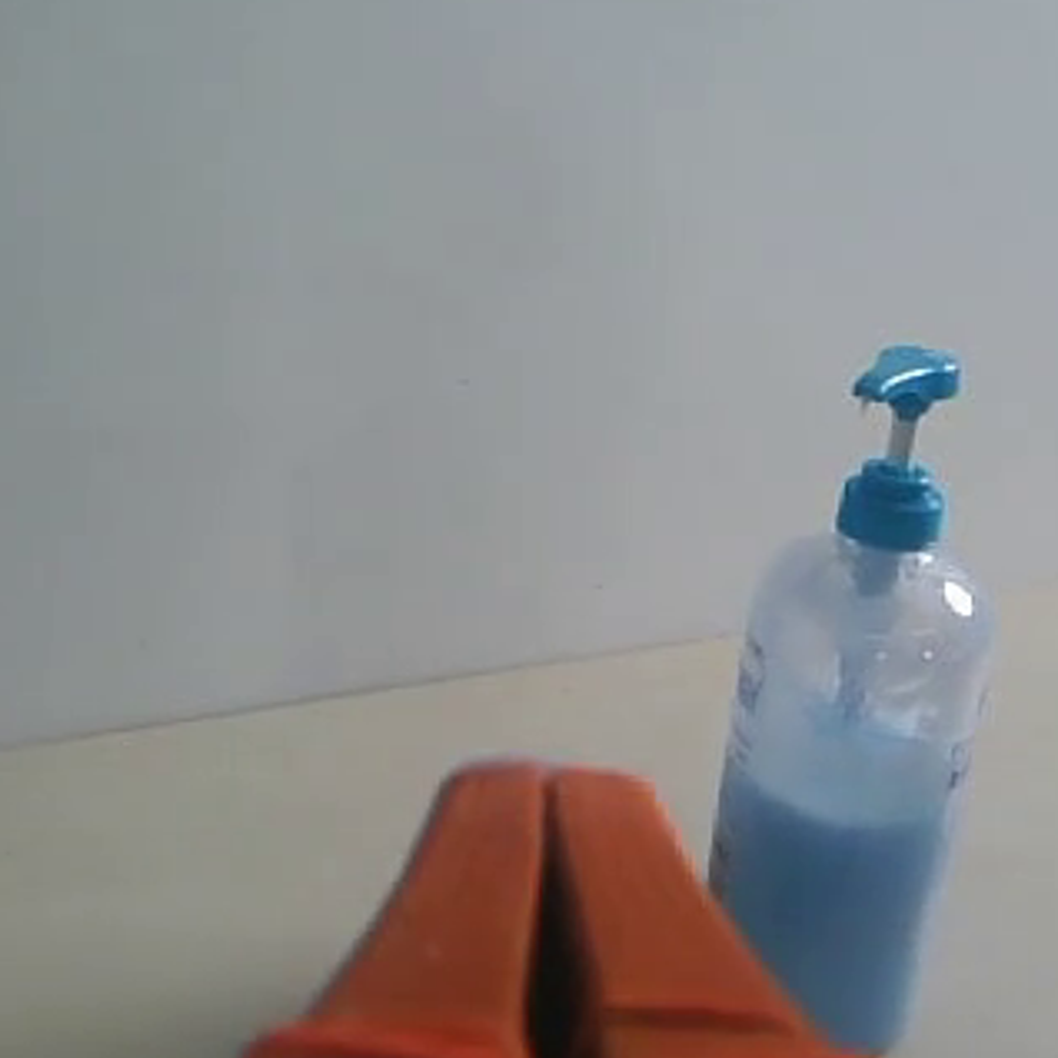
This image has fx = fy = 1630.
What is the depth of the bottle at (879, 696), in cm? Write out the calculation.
Real span ≈ 8.4 cm
Endpoints: (739, 665), (976, 718)
Span in the image = √((976 - 739)² + (718 - 665)²) = 243 px
Distance = focal length × real span / span in the image = 1630 × 8.4 / 243 = 56.3 cm
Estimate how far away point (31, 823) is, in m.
0.693
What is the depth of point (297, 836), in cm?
70.2
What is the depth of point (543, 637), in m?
0.860
